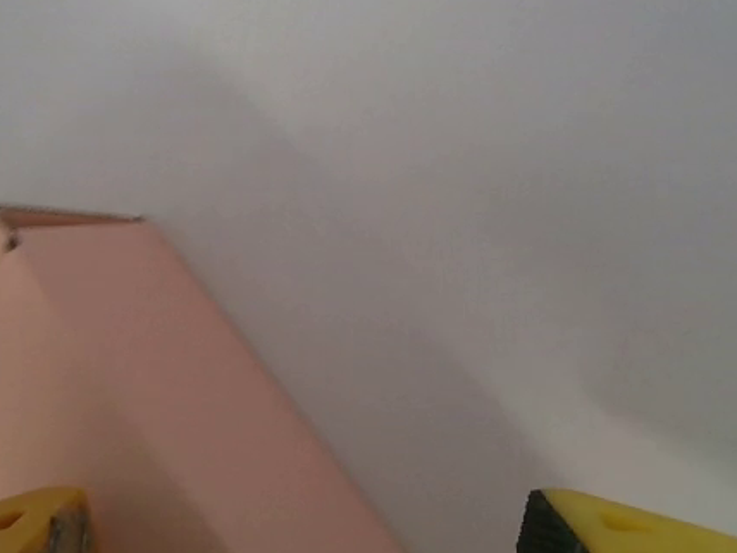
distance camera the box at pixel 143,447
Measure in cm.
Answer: ~9.1 cm.
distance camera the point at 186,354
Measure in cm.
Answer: ~11.2 cm.
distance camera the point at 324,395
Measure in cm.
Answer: ~12.8 cm.
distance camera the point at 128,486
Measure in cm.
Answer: ~9.2 cm.
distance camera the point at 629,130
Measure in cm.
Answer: ~11.2 cm.
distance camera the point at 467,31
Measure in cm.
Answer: ~11.7 cm.
